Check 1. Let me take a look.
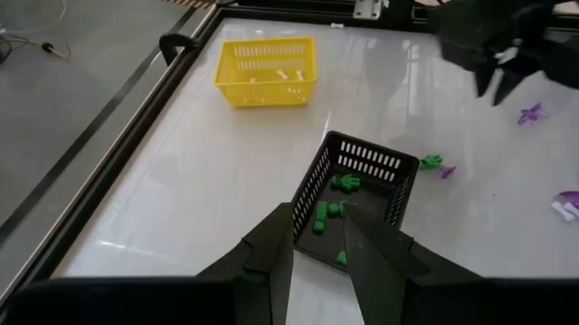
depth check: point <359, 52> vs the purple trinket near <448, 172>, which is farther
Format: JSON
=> {"estimate": "point <359, 52>"}
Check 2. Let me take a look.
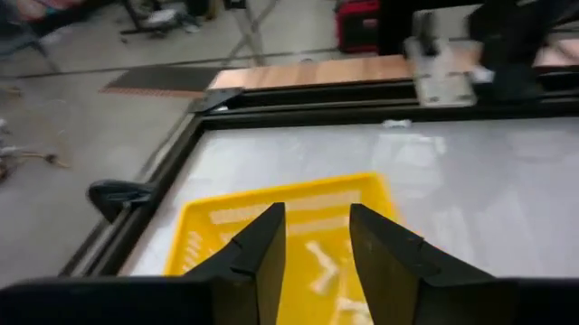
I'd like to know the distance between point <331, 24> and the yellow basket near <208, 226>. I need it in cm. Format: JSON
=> {"estimate_cm": 296.9}
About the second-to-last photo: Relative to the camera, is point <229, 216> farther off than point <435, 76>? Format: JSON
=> {"estimate": false}
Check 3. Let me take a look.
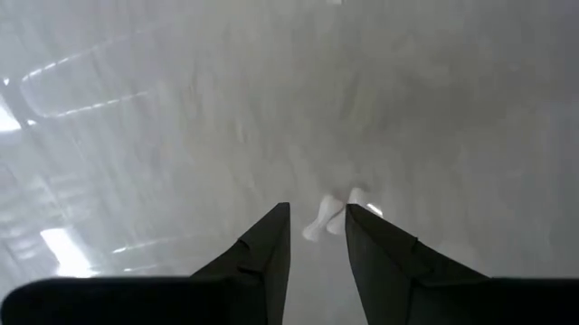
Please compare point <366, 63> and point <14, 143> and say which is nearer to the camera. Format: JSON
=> {"estimate": "point <366, 63>"}
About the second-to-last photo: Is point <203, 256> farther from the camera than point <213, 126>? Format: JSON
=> {"estimate": false}
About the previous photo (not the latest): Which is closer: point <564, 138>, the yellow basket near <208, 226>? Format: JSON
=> {"estimate": "yellow basket near <208, 226>"}
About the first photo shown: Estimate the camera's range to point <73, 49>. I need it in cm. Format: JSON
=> {"estimate_cm": 208.3}
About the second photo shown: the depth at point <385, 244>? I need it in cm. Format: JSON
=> {"estimate_cm": 7.4}
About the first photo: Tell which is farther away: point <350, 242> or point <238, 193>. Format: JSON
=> {"estimate": "point <238, 193>"}
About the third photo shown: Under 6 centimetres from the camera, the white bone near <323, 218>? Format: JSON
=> {"estimate": false}
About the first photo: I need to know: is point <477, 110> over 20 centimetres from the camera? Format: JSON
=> {"estimate": true}
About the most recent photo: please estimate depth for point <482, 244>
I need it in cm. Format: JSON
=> {"estimate_cm": 13.6}
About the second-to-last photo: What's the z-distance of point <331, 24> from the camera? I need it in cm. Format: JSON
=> {"estimate_cm": 281.3}
